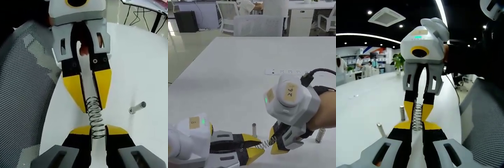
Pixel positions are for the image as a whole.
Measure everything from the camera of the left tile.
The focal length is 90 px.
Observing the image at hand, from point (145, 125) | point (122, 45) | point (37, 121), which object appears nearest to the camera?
point (145, 125)

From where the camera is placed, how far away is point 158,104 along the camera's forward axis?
16.7 centimetres

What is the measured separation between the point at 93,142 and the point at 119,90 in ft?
0.44

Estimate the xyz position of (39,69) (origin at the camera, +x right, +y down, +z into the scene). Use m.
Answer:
(-0.120, -0.039, 0.213)

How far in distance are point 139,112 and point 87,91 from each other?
0.448 ft

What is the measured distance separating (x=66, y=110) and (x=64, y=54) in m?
0.13

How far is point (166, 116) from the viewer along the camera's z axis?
147 millimetres

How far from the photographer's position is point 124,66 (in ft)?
0.77

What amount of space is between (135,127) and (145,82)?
0.13 m

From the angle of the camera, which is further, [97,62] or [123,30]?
[123,30]

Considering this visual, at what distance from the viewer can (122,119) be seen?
6.72 inches

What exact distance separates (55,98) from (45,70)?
0.264 ft

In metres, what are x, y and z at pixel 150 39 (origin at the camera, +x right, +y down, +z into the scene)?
(0.299, -0.213, 0.291)

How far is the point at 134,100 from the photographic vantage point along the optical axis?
186mm

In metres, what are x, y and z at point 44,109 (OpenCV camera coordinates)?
(-0.115, 0.070, 0.228)

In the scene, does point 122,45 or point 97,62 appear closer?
point 97,62

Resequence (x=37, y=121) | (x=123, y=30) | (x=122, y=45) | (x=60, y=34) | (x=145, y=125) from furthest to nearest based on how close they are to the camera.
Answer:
1. (x=123, y=30)
2. (x=122, y=45)
3. (x=37, y=121)
4. (x=145, y=125)
5. (x=60, y=34)

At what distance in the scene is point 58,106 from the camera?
207 millimetres

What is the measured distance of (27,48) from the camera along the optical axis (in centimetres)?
17.5

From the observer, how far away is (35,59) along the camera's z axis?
200 mm

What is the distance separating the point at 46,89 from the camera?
23.8 centimetres

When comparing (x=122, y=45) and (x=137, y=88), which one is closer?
(x=137, y=88)

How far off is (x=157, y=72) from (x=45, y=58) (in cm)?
34.1
